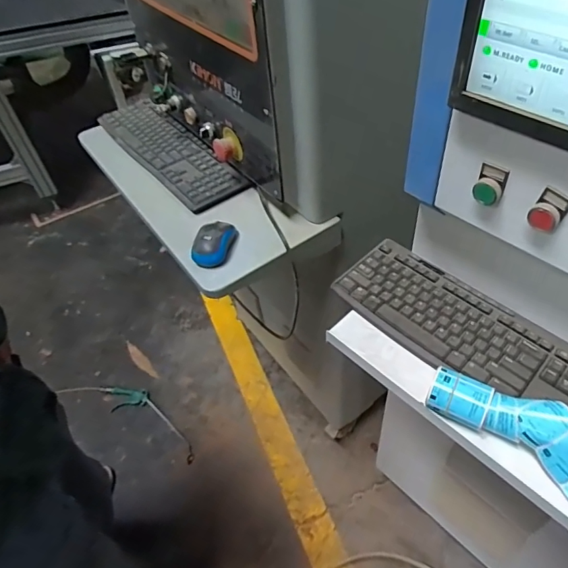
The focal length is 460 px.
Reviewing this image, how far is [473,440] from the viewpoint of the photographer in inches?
20.83

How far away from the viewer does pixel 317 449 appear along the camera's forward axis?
5.223ft

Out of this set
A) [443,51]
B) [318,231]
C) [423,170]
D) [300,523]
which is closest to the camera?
[443,51]

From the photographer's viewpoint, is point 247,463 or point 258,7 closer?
point 258,7

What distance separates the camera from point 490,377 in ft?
1.814

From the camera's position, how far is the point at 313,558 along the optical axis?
138.7 cm

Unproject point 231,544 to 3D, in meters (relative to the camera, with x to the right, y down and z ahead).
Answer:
(-0.152, 0.786, 1.464)

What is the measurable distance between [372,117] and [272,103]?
0.173 m

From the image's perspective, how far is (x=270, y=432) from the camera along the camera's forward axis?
1661mm

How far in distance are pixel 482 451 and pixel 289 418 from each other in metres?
1.190

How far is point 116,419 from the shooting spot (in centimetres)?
176.9

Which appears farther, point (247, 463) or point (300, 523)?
point (247, 463)

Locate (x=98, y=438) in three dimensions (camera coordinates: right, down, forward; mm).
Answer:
(-636, 534, 1706)

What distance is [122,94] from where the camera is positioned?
7.318ft

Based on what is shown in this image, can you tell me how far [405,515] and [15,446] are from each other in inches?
44.87

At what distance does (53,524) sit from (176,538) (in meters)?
0.839

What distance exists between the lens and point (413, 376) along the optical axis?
60.0 centimetres

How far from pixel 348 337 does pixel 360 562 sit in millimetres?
1040

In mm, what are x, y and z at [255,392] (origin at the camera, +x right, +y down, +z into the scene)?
(-99, 401, 1750)

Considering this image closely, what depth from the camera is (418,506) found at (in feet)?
4.483

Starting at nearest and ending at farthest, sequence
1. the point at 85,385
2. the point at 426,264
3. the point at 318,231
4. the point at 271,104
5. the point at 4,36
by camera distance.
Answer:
the point at 271,104 < the point at 426,264 < the point at 318,231 < the point at 85,385 < the point at 4,36

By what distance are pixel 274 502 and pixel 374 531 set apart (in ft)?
1.089

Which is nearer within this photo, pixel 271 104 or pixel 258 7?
pixel 258 7
